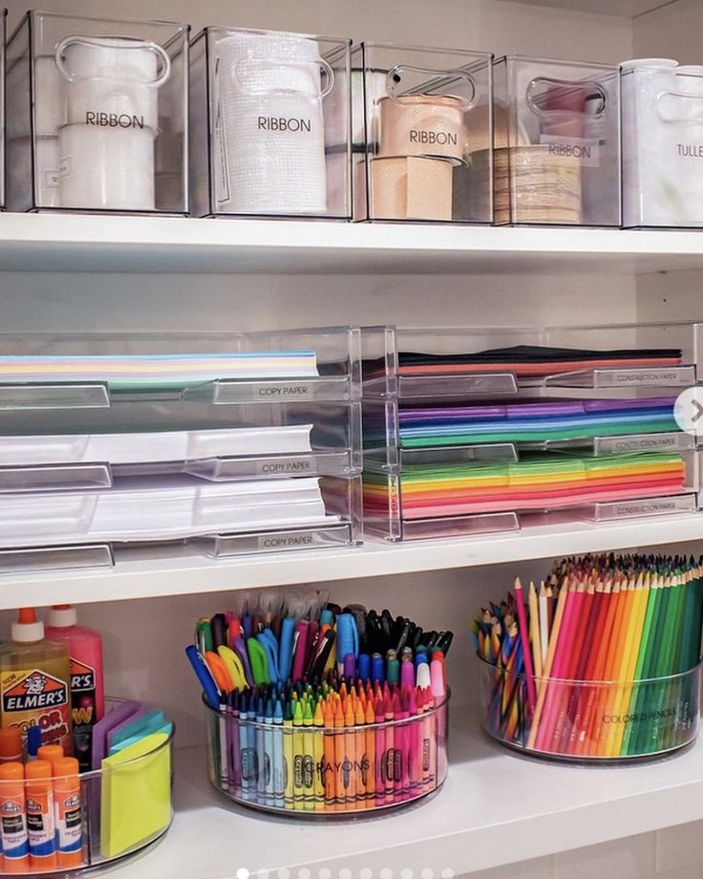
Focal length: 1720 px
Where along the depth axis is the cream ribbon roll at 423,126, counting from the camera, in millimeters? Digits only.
1444
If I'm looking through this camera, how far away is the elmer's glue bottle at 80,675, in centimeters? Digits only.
151.1
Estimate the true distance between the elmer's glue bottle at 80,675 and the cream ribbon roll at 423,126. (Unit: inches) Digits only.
22.1
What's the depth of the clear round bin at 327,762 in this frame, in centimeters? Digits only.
146.7
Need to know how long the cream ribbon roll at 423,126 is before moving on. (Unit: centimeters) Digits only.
7.4
